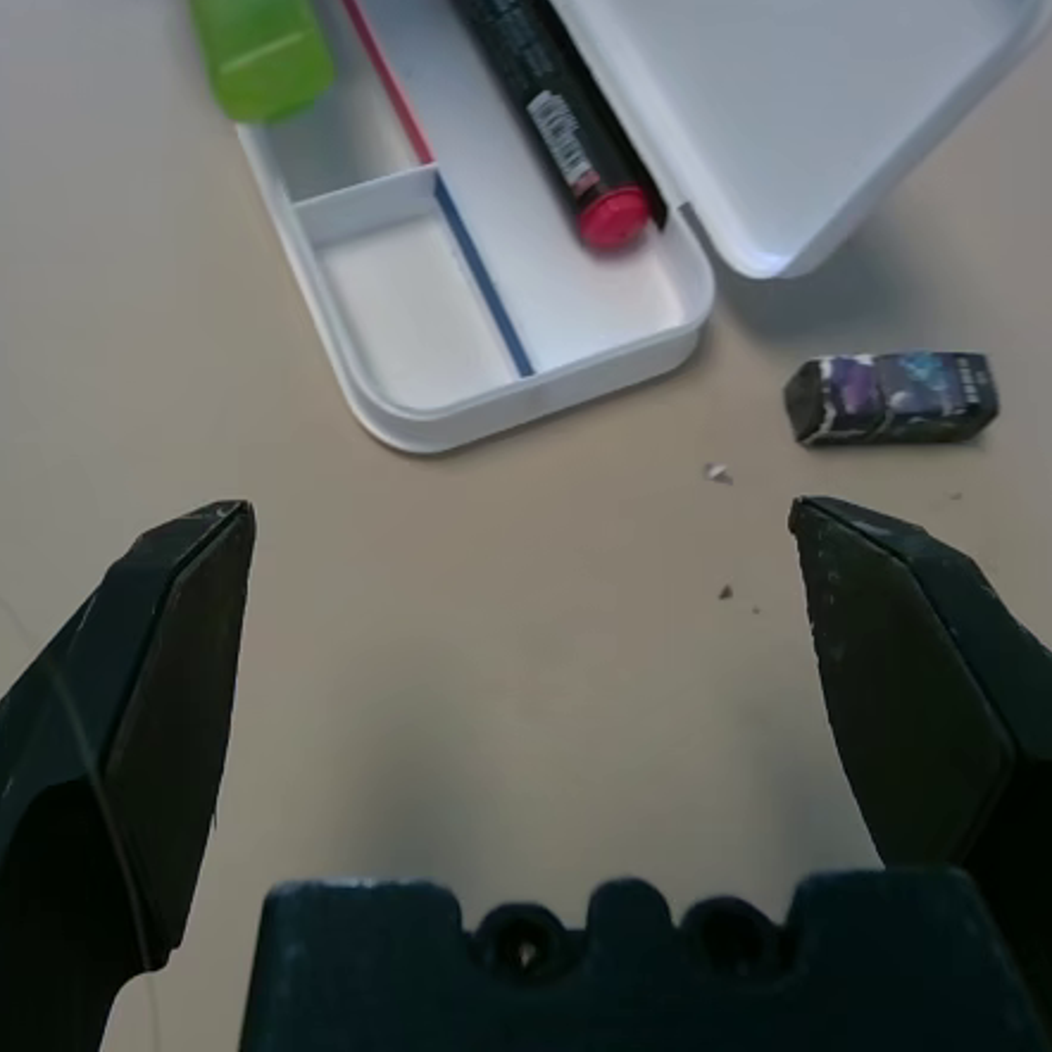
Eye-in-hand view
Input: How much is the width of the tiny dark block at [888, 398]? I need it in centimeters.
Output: 2.0 centimeters
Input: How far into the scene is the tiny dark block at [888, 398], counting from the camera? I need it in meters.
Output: 0.207 meters
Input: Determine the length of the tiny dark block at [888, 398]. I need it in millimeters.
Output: 46 millimeters
